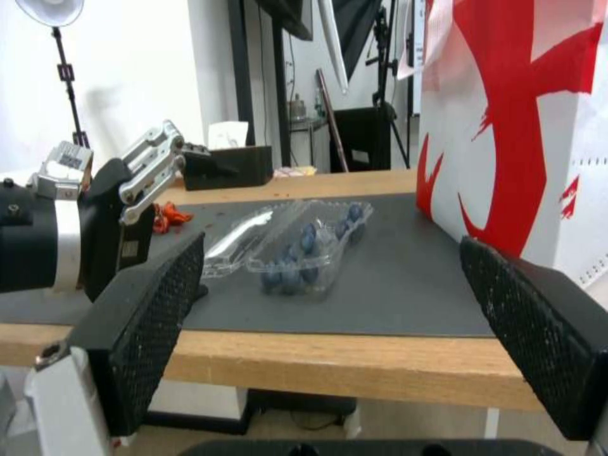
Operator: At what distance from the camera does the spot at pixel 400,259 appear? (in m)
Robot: 0.354 metres
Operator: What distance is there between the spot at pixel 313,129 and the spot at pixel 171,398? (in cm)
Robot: 136.7 centimetres
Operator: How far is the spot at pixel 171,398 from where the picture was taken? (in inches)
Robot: 47.7 inches
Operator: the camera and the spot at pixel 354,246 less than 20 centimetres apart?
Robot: Nope
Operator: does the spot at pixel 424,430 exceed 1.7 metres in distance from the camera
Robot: Nope
